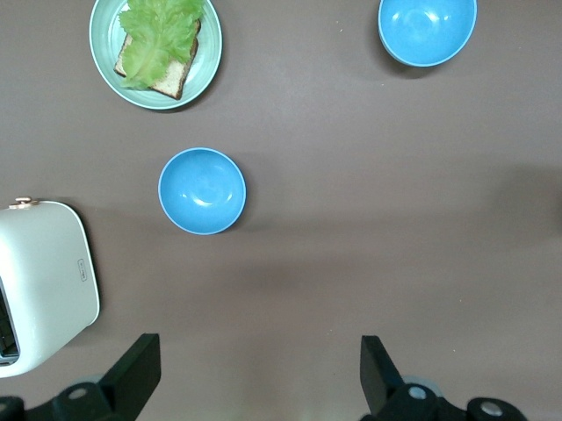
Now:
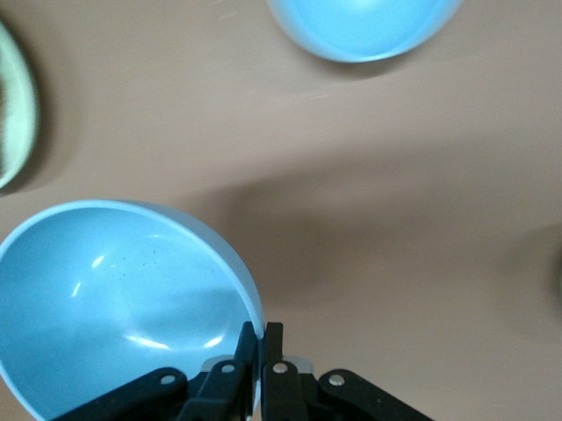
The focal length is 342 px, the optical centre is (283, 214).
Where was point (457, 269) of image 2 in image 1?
[447, 202]
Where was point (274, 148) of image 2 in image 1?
[352, 110]
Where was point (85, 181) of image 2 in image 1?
[231, 110]
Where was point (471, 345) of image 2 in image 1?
[448, 254]
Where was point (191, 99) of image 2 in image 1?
[310, 72]
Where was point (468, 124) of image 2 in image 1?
[463, 114]
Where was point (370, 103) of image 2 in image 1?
[411, 93]
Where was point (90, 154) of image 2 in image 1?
[239, 94]
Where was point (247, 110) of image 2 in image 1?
[341, 85]
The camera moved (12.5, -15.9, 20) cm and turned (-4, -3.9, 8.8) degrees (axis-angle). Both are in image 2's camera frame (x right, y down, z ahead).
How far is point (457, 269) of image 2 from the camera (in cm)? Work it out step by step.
Match in image 1: (447, 202)
Lens distortion: small
Without the rotation = (447, 202) rotated by (4, 3.9, -8.8) degrees = (472, 149)
Parallax in y = 149 - 269 = -120 px
Pixels from centre = 149 - 214 = -65 px
Depth = (focal length × move down - pixels from centre × move ahead) / parallax = (342 × (-15.9) - (-65) × 20) / (-120) = (-5437.8 - (-1300)) / (-120) = -4137.8 / (-120) = 34.5 cm
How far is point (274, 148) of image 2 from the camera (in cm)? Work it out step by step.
Match in image 1: (352, 110)
Lens distortion: small
Without the rotation = (352, 110) rotated by (4, 3.9, -8.8) degrees = (359, 70)
Parallax in x = 359 - 274 = 85 px
Pixels from centre = 359 - 283 = 76 px
Depth = (focal length × move right - pixels from centre × move ahead) / parallax = (342 × 12.5 - 76 × 20) / 85 = (4275 - 1520) / 85 = 2755 / 85 = 32.4 cm
